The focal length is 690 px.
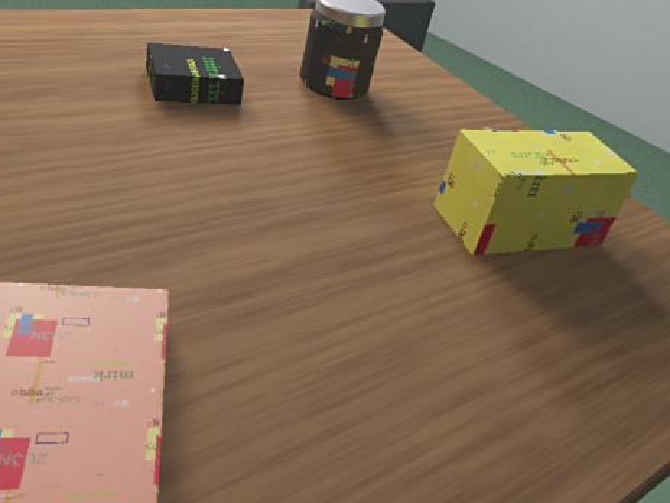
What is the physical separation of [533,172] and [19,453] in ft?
1.268

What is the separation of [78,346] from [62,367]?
1.6 cm

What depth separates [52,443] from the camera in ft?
1.042

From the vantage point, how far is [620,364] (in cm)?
48.3

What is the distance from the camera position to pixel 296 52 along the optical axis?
0.808 m

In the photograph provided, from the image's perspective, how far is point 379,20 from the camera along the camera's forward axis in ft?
2.260

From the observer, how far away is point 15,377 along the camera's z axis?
34.1cm

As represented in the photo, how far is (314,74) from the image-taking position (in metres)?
0.716

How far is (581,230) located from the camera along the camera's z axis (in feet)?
1.907

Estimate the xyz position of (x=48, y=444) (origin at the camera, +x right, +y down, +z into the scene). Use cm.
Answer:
(-12.7, 8.5, 31.7)

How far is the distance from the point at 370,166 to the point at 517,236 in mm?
154

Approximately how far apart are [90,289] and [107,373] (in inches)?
2.48

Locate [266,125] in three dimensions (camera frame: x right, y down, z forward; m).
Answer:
(-0.065, -0.121, 0.652)

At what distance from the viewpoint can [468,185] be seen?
0.548m

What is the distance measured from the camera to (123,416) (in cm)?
33.5

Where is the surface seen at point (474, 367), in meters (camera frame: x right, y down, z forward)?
(0.092, 0.076, 0.451)

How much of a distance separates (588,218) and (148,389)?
1.292 feet
